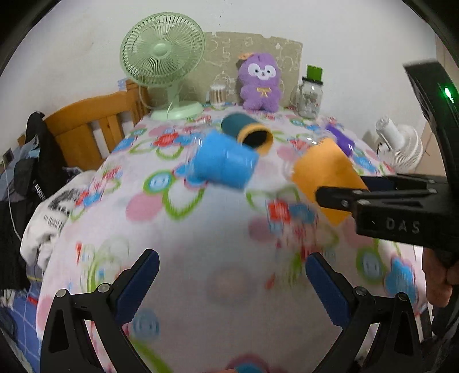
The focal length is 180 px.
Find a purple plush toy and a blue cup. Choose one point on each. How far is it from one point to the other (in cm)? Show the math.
Purple plush toy: pixel (258, 74), depth ≈ 45.2 cm
Blue cup: pixel (223, 161), depth ≈ 21.5 cm
Offset across the image ≈ 36.4 cm
Depth offset = 45.2 − 21.5 = 23.7 cm
Distance = √(offset across the image² + depth offset²) = √(36.4² + 23.7²) = 43.4 cm
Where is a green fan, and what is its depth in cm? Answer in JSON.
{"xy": [172, 58], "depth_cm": 30.7}
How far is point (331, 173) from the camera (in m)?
0.16
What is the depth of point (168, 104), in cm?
52.1
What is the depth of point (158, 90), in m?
0.52
